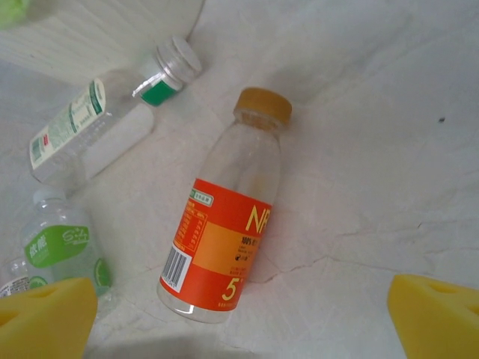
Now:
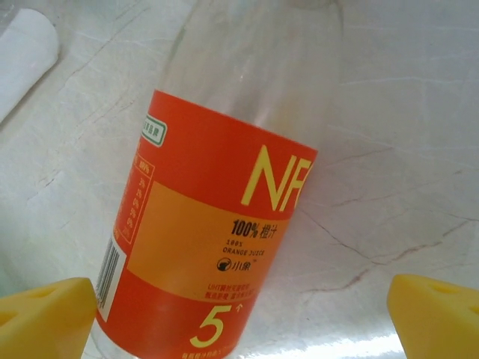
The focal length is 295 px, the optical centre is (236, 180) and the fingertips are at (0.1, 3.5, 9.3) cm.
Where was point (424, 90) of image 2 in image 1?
[316, 186]
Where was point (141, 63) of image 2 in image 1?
[191, 143]
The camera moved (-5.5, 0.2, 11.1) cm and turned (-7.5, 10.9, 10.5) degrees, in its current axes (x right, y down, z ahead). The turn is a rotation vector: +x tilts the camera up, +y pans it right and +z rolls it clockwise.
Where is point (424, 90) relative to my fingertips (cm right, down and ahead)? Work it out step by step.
Same point in image 1: (316, 186)
Lens distortion: small
Without the rotation = (316, 186) rotated by (7.5, -10.9, -10.5) degrees = (255, 138)
Parallax in x = 255 - 424 = -169 px
Pixels from centre = 255 - 236 = 19 px
Depth = (focal length * move right - pixels from centre * move ahead) / parallax = (295 * (-5.5) - 19 * 11.1) / (-169) = (-1622.5 - 210.9) / (-169) = -1833.4 / (-169) = 10.8 cm
Right of the camera ~ 7.0 cm
Down from the camera ~ -3.4 cm
From the fingertips = (right, down, depth) - fingertips = (7.0, -3.4, 10.8) - (0.1, 3.5, 9.3) = (6.9, -6.9, 1.5) cm
Would the fingertips close on that exact spot? no
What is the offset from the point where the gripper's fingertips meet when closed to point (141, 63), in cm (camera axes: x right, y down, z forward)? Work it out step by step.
Same point in image 1: (191, 143)
Lens distortion: small
Without the rotation = (191, 143) rotated by (7.5, -10.9, -10.5) degrees = (119, 115)
Parallax in y = 115 - 63 = 52 px
Pixels from centre = 115 - 180 = -65 px
Depth = (focal length * move down - pixels from centre * move ahead) / parallax = (295 * 0.2 - (-65) * 11.1) / 52 = (59 - (-721.5)) / 52 = 780.5 / 52 = 15.0 cm
Right of the camera = (x - centre x) * depth / focal length = (141 - 236) * 15.0 / 295 = -4.8 cm
Down from the camera = (y - centre y) * depth / focal length = (63 - 180) * 15.0 / 295 = -5.9 cm
From the fingertips = (right, down, depth) - fingertips = (-4.8, -5.9, 15.0) - (0.1, 3.5, 9.3) = (-4.9, -9.4, 5.7) cm
Would the fingertips close on that exact spot? no
